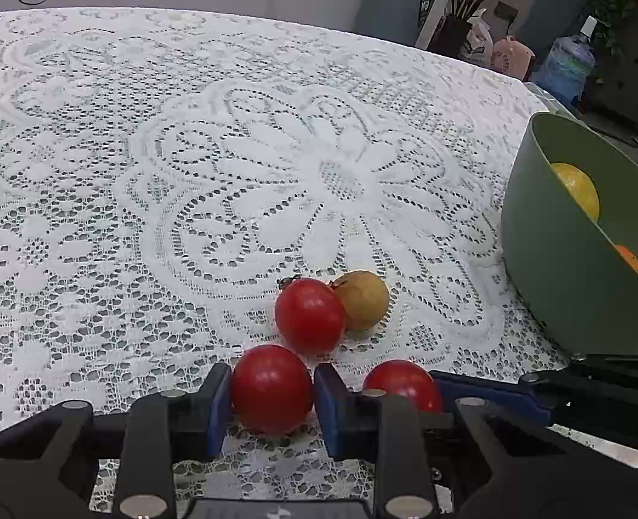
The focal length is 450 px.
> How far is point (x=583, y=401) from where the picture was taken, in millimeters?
Roughly 140 millimeters.
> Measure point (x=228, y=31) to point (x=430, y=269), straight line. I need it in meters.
Roughly 0.309 meters.
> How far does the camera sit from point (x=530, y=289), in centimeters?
Roughly 23.7 centimeters.
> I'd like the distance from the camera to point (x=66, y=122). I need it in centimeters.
Roughly 23.9 centimeters.
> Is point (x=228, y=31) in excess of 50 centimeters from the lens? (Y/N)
N.
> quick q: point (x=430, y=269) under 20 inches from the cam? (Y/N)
Y.
